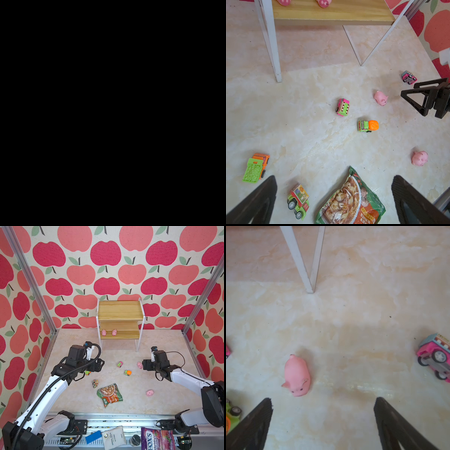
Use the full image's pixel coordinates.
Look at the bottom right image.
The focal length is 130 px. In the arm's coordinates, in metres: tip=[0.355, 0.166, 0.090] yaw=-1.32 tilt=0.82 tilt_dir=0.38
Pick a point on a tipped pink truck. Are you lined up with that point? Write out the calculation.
Tipped pink truck: at (444, 359)
Spot straight below the gripper: (329, 393)
Error right in the picture ≈ 0.129 m
Error up in the picture ≈ 0.034 m
Picture right, in the arm's axes = (cos(yaw), sin(yaw)) = (cos(-1.32), sin(-1.32)) = (0.248, -0.969)
Picture up, in the arm's axes = (-sin(yaw), cos(yaw)) = (0.969, 0.248)
Move = error right × picture right + error up × picture up = 0.129 × (0.248, -0.969) + 0.034 × (0.969, 0.248) = (0.065, -0.117) m
Goal = tip + move = (0.355, 0.166) + (0.065, -0.117) = (0.420, 0.049) m
Length of the move = √(0.065² + (-0.117)²) = 0.134 m
Lined up (within 0.02 m)? 0.134 ≥ 0.02, so no
